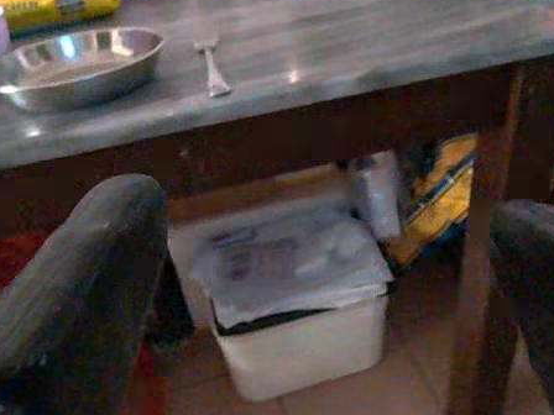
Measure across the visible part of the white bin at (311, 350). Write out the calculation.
Actual span ≈ 30.2 cm
Opposite edges: (229, 366), (384, 336)
Apparent span = √((384 - 229)² + (366 - 336)²) = 158 px
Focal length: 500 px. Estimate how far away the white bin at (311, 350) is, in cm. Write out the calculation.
Depth = focal length · actual span / apparent span = 500 · 30.2 / 158 = 95.6 cm
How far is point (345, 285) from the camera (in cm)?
87.2
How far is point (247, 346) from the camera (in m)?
0.885
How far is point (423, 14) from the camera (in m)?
0.581
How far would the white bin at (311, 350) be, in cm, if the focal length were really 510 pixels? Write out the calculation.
Depth = focal length · actual span / apparent span = 510 · 30.2 / 158 = 97.5 cm
